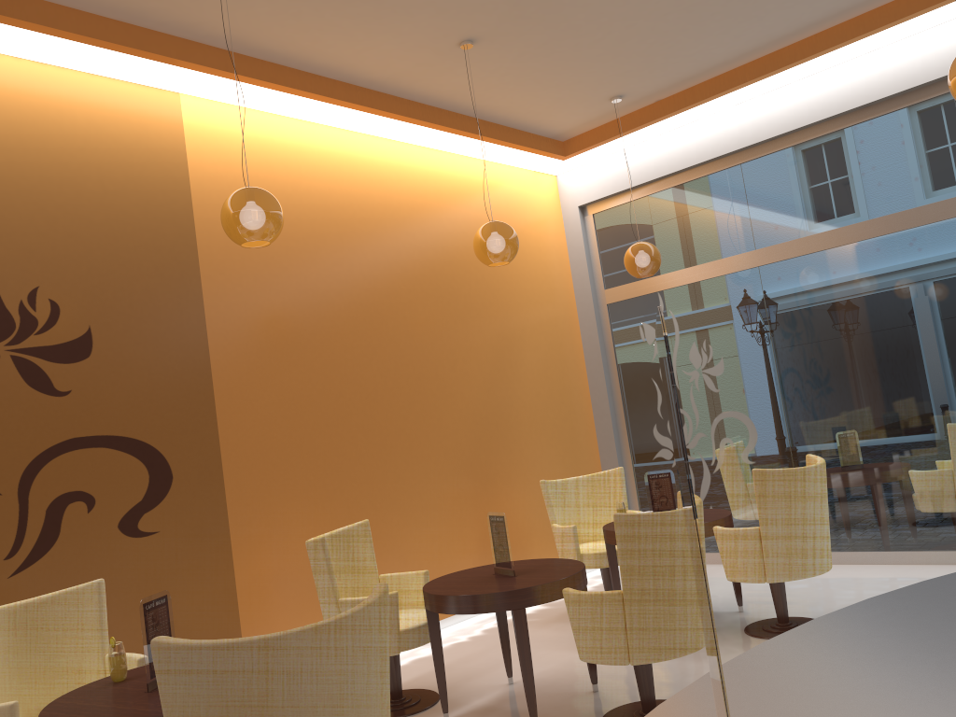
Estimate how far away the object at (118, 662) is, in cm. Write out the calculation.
Endpoints: (113, 636), (118, 682)
Real size ≈ 18.3 cm
Size in pixels = √((118 - 113)² + (682 - 636)²) = 46 px
Focal length ≈ 830 px
Distance = focal length × real size / size in pixels = 830 × 18.3 / 46 = 330.2 cm
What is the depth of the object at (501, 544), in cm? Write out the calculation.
Endpoints: (496, 513), (505, 575)
Real size ≈ 33.7 cm
Size in pixels = √((505 - 496)² + (575 - 513)²) = 63 px
Distance = focal length × real size / size in pixels = 830 × 33.7 / 63 = 444.0 cm
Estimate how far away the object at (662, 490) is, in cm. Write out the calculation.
Endpoints: (660, 470), (660, 511)
Real size ≈ 28.1 cm
Size in pixels = 511 - 470 = 41 px
Distance = focal length × real size / size in pixels = 830 × 28.1 / 41 = 568.9 cm
